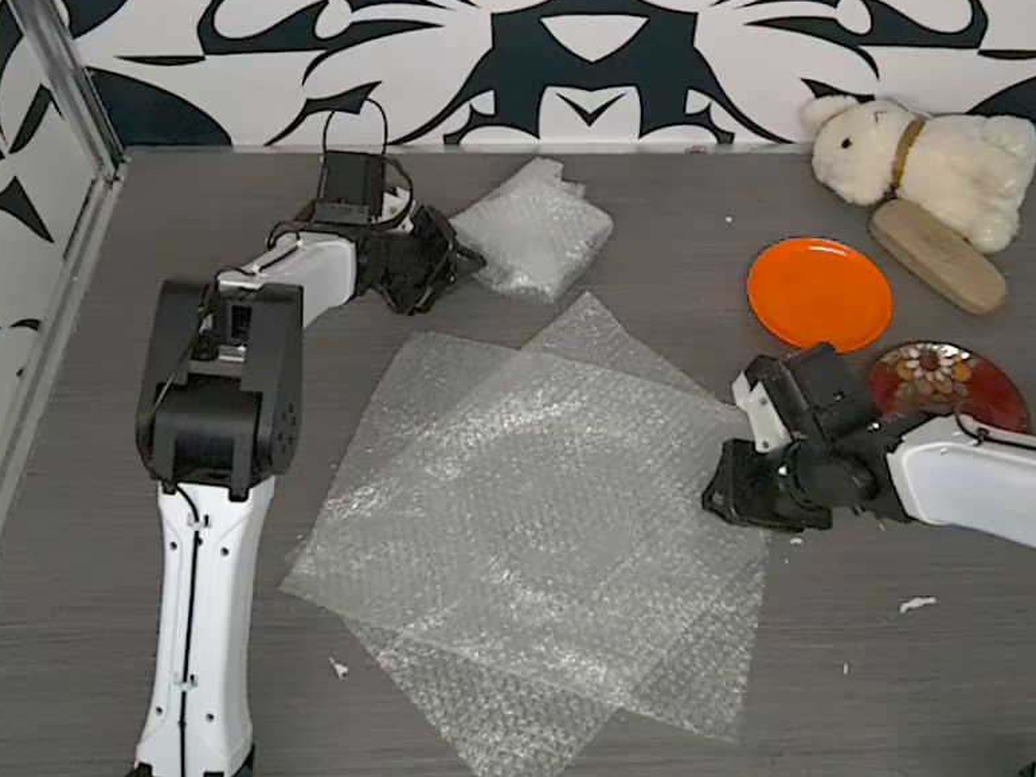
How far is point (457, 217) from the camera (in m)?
1.121
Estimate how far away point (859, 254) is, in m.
1.108
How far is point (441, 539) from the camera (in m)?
0.913
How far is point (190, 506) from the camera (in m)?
0.652
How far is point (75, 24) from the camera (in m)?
1.137
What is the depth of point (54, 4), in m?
1.101
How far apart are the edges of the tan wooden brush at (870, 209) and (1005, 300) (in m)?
0.169
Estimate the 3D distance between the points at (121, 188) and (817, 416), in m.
0.870
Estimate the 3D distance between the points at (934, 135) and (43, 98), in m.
0.996
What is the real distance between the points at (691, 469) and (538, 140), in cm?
49.1
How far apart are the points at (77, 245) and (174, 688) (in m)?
0.705
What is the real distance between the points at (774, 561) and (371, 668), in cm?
36.1
